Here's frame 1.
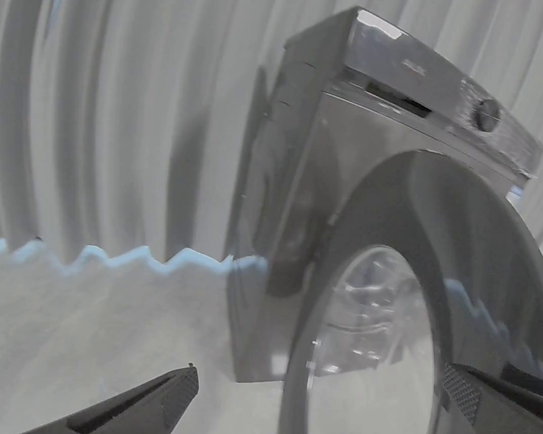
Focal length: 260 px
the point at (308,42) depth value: 16.8 inches
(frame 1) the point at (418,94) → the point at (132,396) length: 16.6 inches
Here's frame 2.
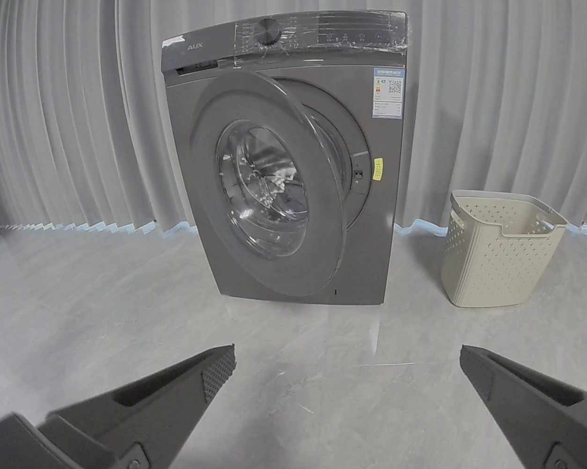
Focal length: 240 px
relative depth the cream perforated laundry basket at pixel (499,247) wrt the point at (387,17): 7.0 inches
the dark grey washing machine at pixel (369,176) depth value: 21.9 inches
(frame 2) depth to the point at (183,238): 53.1 inches
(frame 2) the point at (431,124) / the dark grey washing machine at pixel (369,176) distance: 25.7 inches
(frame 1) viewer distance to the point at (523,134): 15.3 inches
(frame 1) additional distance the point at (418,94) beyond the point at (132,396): 9.9 inches
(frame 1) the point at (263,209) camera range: 20.2 inches
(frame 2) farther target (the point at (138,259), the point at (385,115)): the point at (138,259)
